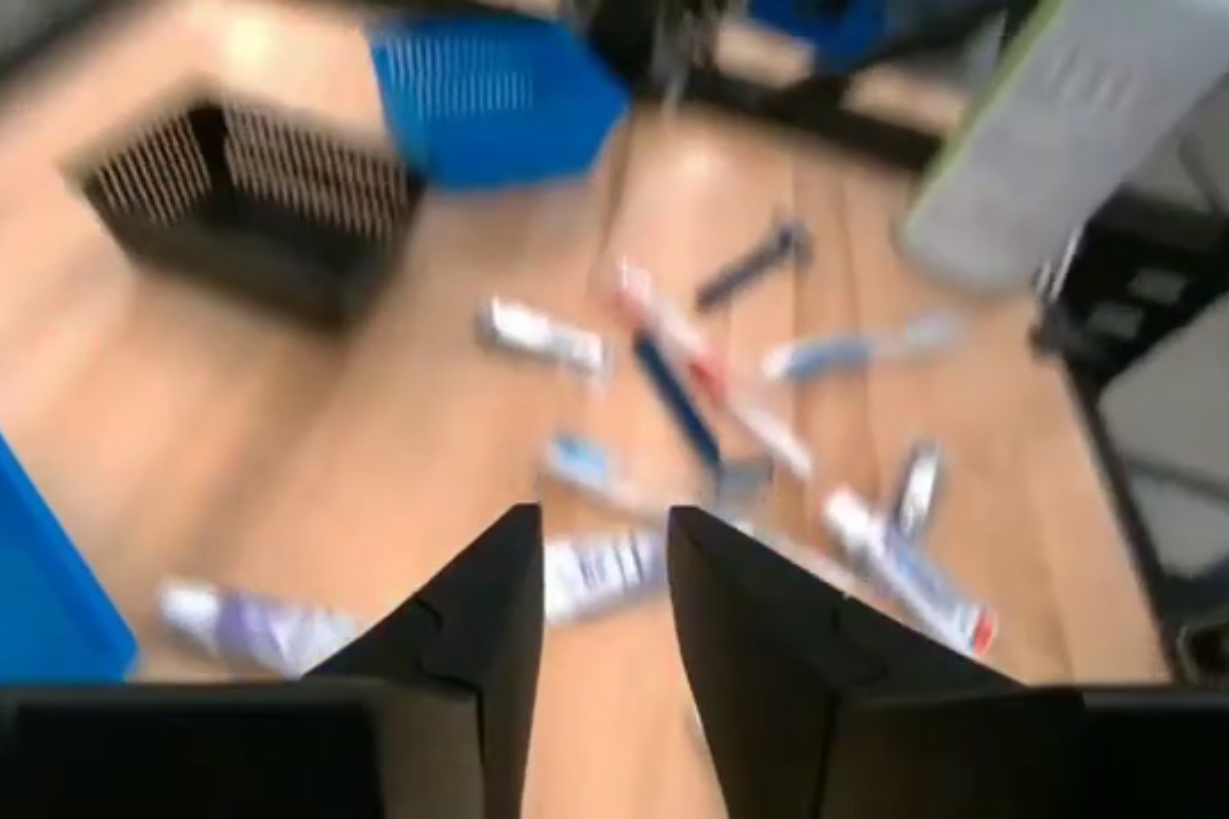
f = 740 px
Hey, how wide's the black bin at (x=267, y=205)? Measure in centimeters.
15.5

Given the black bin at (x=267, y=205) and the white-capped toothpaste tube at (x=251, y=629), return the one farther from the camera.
black bin

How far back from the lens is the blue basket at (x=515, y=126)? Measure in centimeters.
46.1

